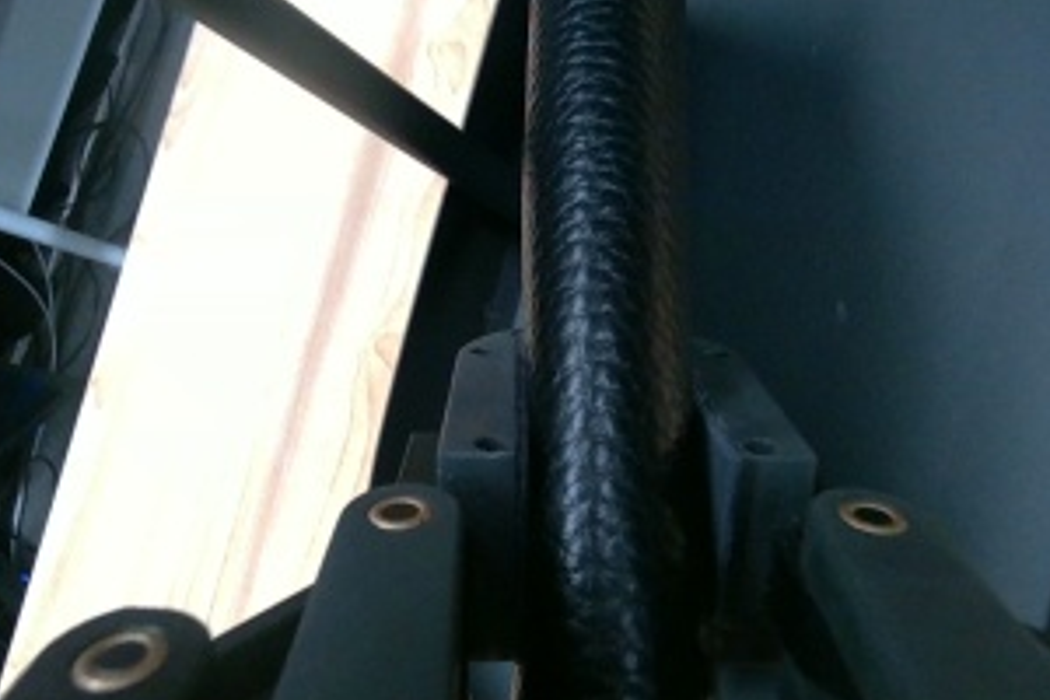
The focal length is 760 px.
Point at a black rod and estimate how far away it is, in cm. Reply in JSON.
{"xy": [341, 82], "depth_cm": 15.2}
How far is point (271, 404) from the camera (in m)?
0.27
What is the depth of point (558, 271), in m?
0.09
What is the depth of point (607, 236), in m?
0.09
